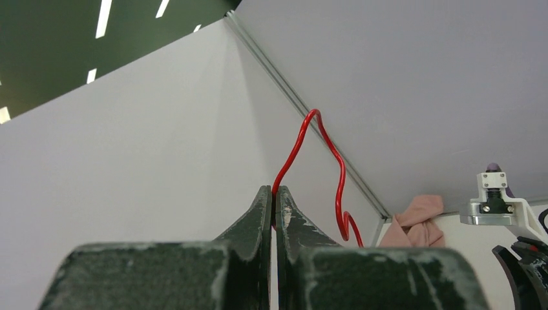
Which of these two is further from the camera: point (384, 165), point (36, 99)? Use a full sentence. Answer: From the camera's viewpoint, the farther of point (384, 165) and point (36, 99) is point (36, 99).
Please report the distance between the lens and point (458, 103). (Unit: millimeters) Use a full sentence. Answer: From where the picture was taken, point (458, 103) is about 741 millimetres away.
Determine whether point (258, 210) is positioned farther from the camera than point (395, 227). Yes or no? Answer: No.
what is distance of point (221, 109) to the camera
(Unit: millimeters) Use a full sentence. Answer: The depth at point (221, 109) is 811 millimetres.
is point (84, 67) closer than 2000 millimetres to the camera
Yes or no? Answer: No.
